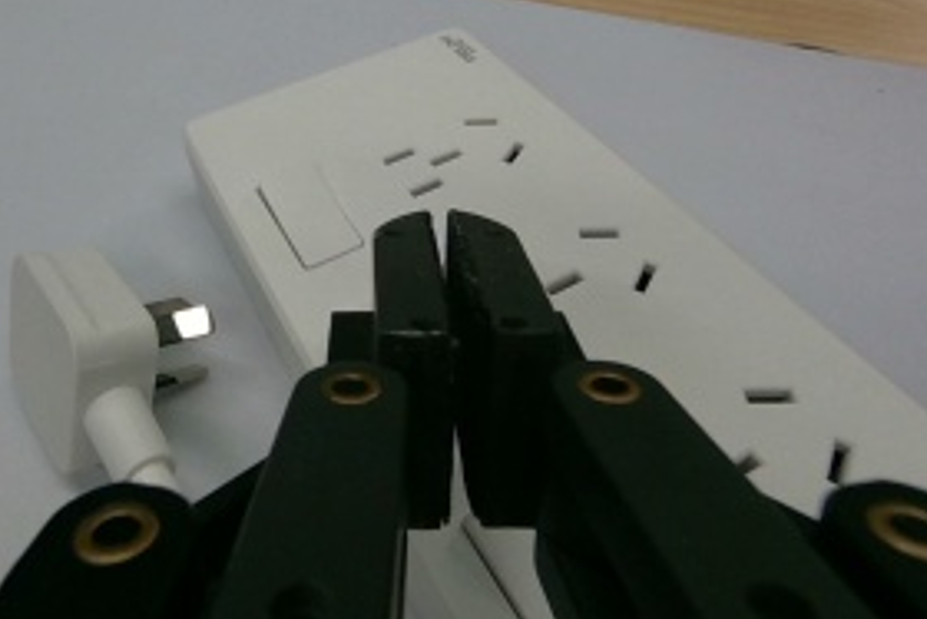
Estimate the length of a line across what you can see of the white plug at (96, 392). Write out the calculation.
Actual span ~ 3.7 cm
Edges: (85, 468), (115, 275)
Apparent span = sqrt((115 - 85)**2 + (468 - 275)**2) = 195 px
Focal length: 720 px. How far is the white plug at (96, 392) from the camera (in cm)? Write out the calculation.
Depth = focal length * actual span / apparent span = 720 * 3.7 / 195 = 13.7 cm
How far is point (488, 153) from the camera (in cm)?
16.7
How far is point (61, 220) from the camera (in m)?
0.20
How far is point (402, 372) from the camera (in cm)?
7.6
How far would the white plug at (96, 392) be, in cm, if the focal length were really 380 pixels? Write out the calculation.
Depth = focal length * actual span / apparent span = 380 * 3.7 / 195 = 7.2 cm
